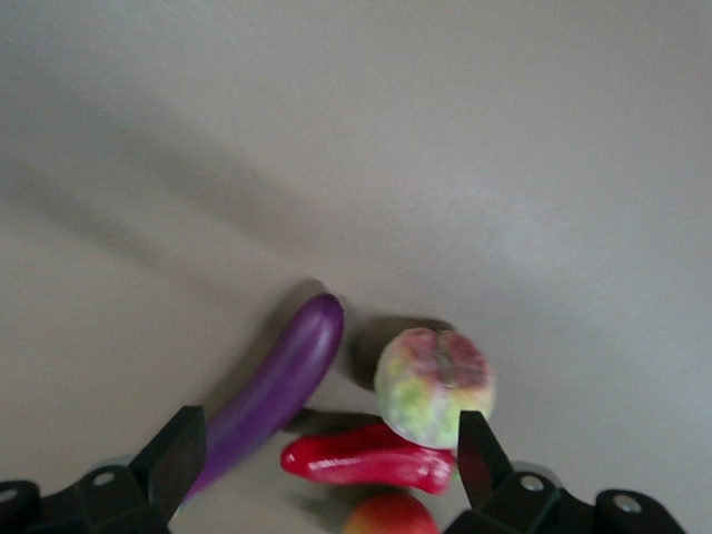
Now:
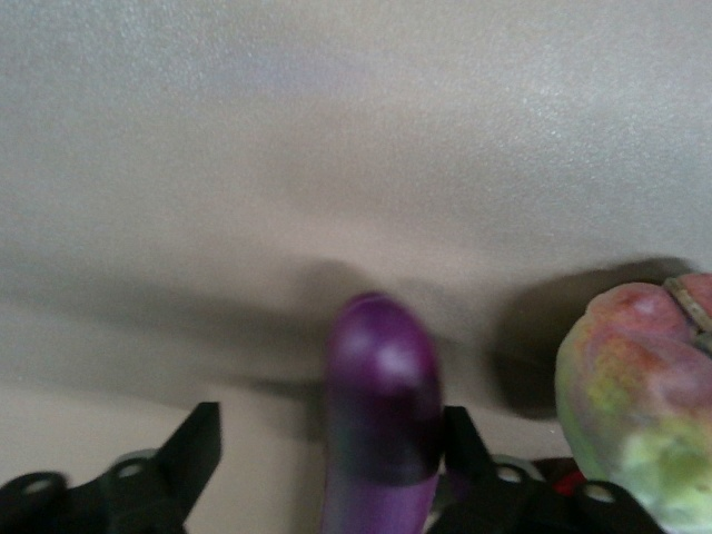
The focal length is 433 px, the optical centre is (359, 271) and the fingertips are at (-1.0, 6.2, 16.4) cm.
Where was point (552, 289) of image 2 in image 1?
[390, 321]
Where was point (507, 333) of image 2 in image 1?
[363, 336]
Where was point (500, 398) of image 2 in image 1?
[350, 371]
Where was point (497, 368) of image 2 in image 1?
[354, 354]
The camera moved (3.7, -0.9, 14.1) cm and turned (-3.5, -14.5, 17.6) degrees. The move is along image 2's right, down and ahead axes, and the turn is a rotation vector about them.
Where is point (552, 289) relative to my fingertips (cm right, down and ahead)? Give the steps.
Match in image 1: (390, 321)
Lens distortion: small
With the camera's turn undone = (390, 321) rotated by (3.5, 14.5, -17.6) degrees = (513, 267)
Disparity in x = 513 − 552 = -39 px
Pixels from centre = 513 − 359 = 154 px
Depth = (focal length × move right − pixels from centre × move ahead) ÷ disparity = (433 × 3.7 − 154 × 14.1) ÷ (-39) = (1602.1 − 2171.4) ÷ (-39) = -569.3 ÷ (-39) = 14.6 cm
Right of the camera = (x − centre x) × depth ÷ focal length = (552 − 359) × 14.6 ÷ 433 = 6.5 cm
Down from the camera = (y − centre y) × depth ÷ focal length = (289 − 271) × 14.6 ÷ 433 = 0.6 cm
From the fingertips = (right, down, depth) − fingertips = (6.5, 0.6, 14.6) − (-1.0, 6.2, 16.4) = (7.5, -5.6, -1.8) cm
Would closing now pinch that exact spot? no
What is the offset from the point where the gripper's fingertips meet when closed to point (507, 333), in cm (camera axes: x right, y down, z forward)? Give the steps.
Match in image 1: (363, 336)
Lens distortion: small
With the camera's turn undone = (363, 336) rotated by (3.5, 14.5, -17.6) degrees = (490, 290)
Disparity in y = 290 − 333 = -43 px
Pixels from centre = 290 − 271 = 19 px
Depth = (focal length × move down − pixels from centre × move ahead) ÷ disparity = (433 × (-0.9) − 19 × 14.1) ÷ (-43) = (-389.7 − 267.9) ÷ (-43) = -657.6 ÷ (-43) = 15.3 cm
Right of the camera = (x − centre x) × depth ÷ focal length = (507 − 359) × 15.3 ÷ 433 = 5.2 cm
Down from the camera = (y − centre y) × depth ÷ focal length = (333 − 271) × 15.3 ÷ 433 = 2.2 cm
From the fingertips = (right, down, depth) − fingertips = (5.2, 2.2, 15.3) − (-1.0, 6.2, 16.4) = (6.2, -4.0, -1.1) cm
Would closing now pinch that exact spot? no
